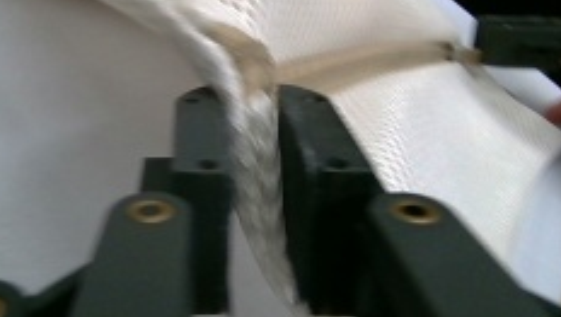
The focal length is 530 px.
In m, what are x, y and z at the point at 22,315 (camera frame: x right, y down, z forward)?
(-0.027, 0.017, 0.053)

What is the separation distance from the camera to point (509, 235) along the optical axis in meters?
0.24

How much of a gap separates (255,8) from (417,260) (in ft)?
0.27

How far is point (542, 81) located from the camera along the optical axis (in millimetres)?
390

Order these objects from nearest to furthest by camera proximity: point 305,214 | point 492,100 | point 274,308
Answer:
point 305,214 < point 274,308 < point 492,100

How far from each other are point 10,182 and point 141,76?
6.3 cm

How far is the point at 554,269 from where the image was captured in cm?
25.3

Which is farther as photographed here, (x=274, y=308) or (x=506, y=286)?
(x=274, y=308)

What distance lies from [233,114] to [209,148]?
0.02m

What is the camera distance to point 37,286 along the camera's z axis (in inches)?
4.30

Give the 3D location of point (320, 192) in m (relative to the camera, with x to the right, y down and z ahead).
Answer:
(0.005, 0.005, 0.079)

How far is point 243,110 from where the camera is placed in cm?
9.8

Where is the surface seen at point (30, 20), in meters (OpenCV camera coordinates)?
(-0.079, -0.044, 0.155)

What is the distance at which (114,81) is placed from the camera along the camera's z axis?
0.528 feet

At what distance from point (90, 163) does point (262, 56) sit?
60 mm

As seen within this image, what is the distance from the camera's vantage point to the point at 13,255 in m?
0.11

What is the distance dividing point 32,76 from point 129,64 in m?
0.04

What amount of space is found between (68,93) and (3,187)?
39 mm

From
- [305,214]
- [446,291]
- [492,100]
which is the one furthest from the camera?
[492,100]

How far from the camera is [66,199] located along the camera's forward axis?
4.95 inches

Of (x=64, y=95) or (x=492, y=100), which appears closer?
(x=64, y=95)

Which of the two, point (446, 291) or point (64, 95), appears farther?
point (64, 95)

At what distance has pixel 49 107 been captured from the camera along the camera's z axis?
5.48 inches
